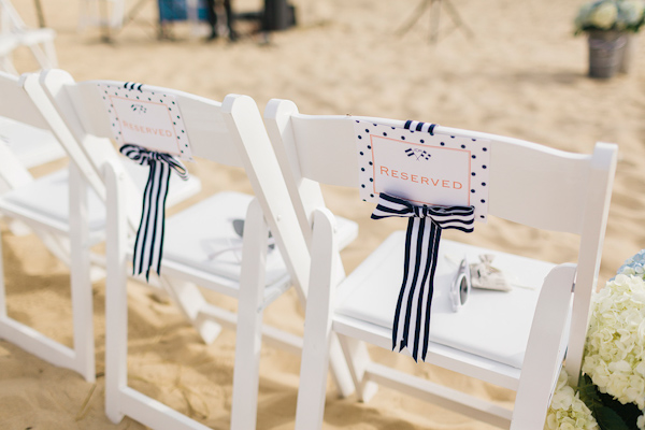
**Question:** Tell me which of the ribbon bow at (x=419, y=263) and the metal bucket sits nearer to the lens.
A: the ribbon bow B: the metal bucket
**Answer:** A: the ribbon bow

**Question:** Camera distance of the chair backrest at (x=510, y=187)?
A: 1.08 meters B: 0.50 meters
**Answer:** A: 1.08 meters

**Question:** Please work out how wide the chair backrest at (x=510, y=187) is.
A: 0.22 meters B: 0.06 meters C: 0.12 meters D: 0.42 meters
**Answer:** D: 0.42 meters

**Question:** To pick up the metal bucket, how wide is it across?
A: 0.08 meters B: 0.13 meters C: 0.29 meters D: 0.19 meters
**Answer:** D: 0.19 meters

